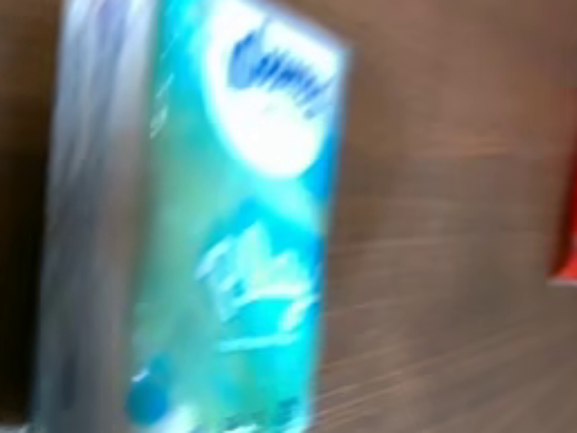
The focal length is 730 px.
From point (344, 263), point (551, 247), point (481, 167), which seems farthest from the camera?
point (551, 247)

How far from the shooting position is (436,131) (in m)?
0.241

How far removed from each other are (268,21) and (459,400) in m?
0.220

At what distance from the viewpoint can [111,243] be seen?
9.8 cm

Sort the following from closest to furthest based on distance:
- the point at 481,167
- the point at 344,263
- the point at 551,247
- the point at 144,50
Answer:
the point at 144,50 < the point at 344,263 < the point at 481,167 < the point at 551,247

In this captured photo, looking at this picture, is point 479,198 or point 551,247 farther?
point 551,247

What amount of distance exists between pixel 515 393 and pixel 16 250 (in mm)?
303

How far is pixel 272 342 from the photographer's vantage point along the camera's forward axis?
0.118 m

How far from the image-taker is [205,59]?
10.1 cm

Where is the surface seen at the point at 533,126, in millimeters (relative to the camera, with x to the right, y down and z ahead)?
(101, -37, 327)

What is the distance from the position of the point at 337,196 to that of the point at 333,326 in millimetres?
35

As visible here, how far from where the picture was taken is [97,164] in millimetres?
100

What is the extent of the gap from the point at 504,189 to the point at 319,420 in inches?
5.74

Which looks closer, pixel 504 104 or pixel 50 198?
pixel 50 198

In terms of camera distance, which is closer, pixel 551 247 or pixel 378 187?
pixel 378 187

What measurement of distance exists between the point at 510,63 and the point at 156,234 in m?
0.228

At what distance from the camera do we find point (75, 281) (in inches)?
4.00

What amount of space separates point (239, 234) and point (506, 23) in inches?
8.12

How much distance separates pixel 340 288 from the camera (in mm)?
200

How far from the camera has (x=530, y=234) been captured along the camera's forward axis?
0.346 m

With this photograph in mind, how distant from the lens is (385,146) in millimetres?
212

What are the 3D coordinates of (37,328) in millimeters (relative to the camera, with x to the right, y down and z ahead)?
(-39, 17, 109)

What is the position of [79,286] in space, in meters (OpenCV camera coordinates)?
(-0.030, 0.010, 0.101)
